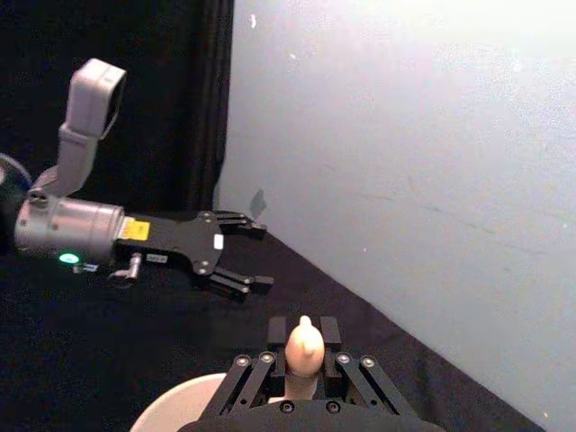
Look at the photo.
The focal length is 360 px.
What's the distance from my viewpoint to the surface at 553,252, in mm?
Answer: 361
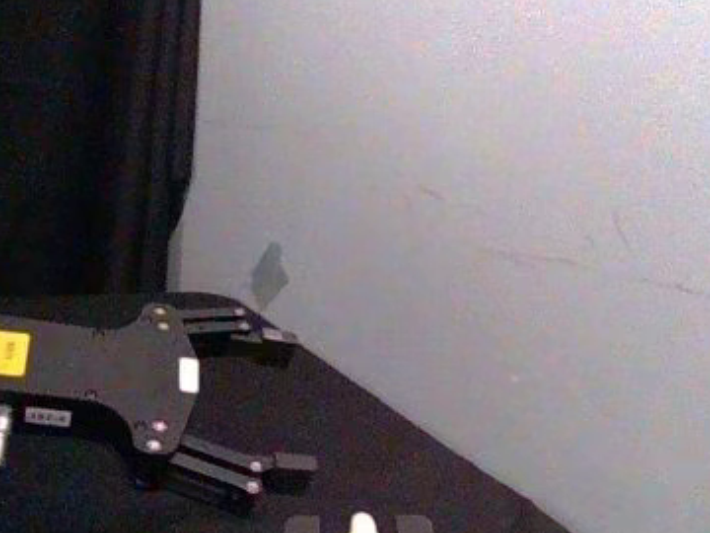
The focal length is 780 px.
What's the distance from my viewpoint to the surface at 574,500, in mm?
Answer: 517
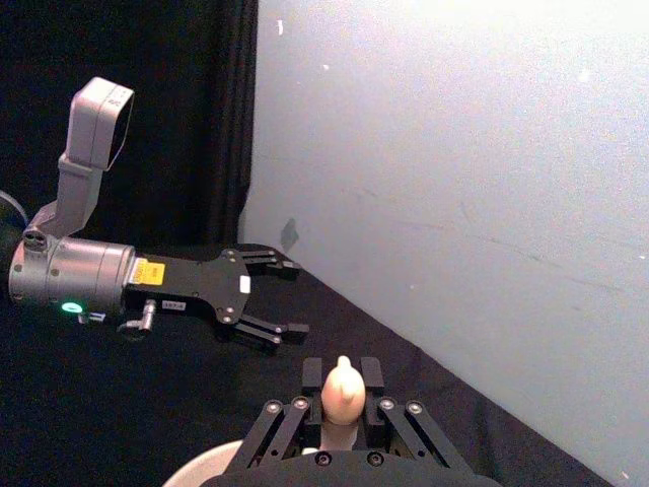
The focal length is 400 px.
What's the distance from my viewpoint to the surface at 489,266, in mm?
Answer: 465
